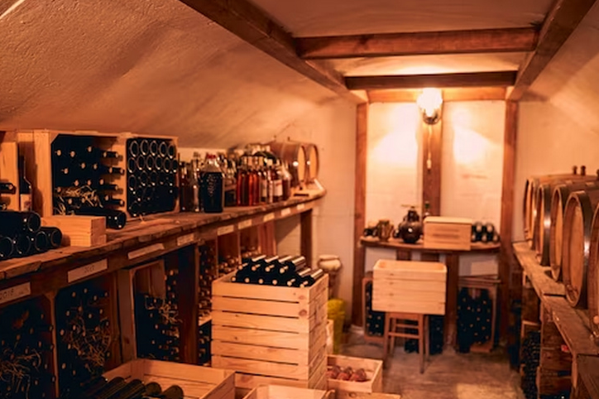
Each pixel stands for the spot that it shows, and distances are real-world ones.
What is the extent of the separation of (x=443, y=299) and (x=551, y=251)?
186cm

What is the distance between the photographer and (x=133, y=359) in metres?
3.37

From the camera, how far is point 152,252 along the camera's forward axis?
2.93m

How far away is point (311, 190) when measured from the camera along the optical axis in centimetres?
619

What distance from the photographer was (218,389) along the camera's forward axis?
2.99m

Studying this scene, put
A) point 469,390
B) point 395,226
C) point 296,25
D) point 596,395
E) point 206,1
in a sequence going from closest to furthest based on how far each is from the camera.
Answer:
point 596,395
point 206,1
point 296,25
point 469,390
point 395,226

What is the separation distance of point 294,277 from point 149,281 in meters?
1.14

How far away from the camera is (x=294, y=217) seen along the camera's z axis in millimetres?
6659

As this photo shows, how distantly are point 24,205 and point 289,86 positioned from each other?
301cm

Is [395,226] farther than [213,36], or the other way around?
[395,226]

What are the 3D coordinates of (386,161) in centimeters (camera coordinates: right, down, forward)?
(99, -43, 635)

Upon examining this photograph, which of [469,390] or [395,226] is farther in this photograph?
[395,226]

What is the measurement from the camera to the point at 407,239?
5.88m

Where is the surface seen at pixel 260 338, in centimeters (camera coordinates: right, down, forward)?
(-23, 84, 335)

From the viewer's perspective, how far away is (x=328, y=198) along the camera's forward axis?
21.8 feet

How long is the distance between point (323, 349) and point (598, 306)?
1864 millimetres

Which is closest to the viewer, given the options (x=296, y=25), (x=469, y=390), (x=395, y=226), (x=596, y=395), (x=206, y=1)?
(x=596, y=395)

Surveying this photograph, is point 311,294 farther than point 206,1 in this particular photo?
Yes

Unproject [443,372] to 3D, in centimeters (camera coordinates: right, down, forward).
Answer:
(137, 165, 530)

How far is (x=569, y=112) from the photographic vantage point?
5633mm

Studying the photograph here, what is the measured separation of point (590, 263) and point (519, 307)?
3.43m

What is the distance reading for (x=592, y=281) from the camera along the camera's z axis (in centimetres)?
231

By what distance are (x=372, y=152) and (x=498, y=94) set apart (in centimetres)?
147
